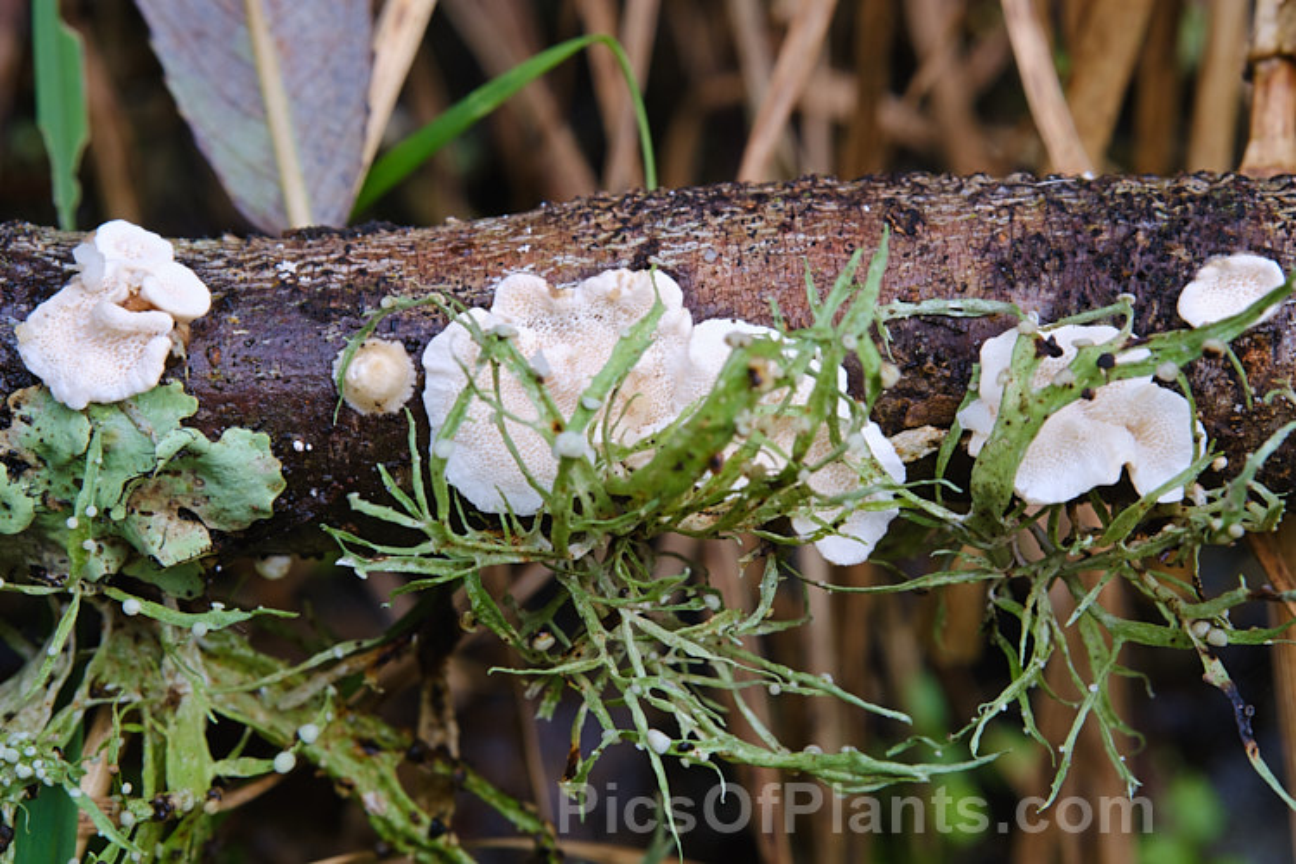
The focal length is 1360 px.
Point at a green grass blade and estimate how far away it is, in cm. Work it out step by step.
Pixel: (486, 106)
Endpoints: (365, 178), (631, 71)
Size in pixels = sqrt((631 - 365)**2 + (178 - 71)**2) = 287 px
Physical size ~ 3.0 cm
Depth = focal length * physical size / size in pixels = 1360 * 3.0 / 287 = 14.2 cm
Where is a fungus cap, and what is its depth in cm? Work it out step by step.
Pixel: (565, 377)
Endpoints: (448, 460), (679, 291)
Size in pixels = sqrt((679 - 448)**2 + (460 - 291)**2) = 286 px
Physical size ~ 2.1 cm
Depth = focal length * physical size / size in pixels = 1360 * 2.1 / 286 = 10.0 cm
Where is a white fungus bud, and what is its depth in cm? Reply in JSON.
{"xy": [377, 377], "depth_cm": 10.1}
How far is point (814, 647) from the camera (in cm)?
17.2
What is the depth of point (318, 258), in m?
0.109
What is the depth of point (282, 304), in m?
0.106
